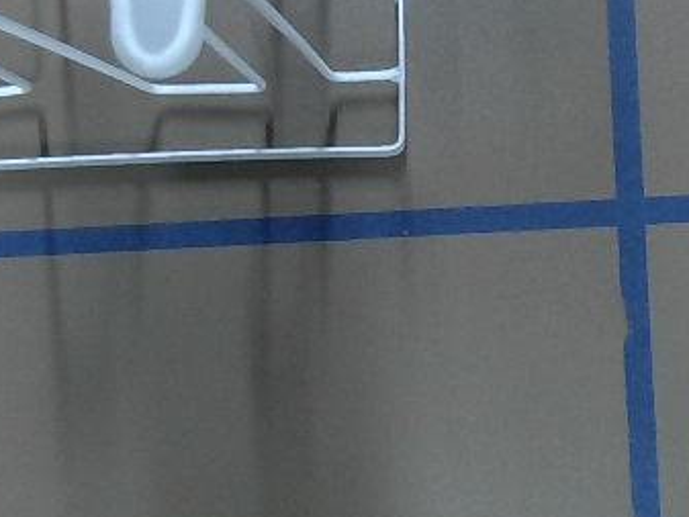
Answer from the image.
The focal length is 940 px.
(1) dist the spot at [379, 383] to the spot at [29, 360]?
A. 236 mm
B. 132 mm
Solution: B
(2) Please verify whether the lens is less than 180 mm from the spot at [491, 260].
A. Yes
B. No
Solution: B
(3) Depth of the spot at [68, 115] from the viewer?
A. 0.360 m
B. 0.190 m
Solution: A
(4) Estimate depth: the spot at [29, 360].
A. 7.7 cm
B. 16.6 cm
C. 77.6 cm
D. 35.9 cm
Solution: D
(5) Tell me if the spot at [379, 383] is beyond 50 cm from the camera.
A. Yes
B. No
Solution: B
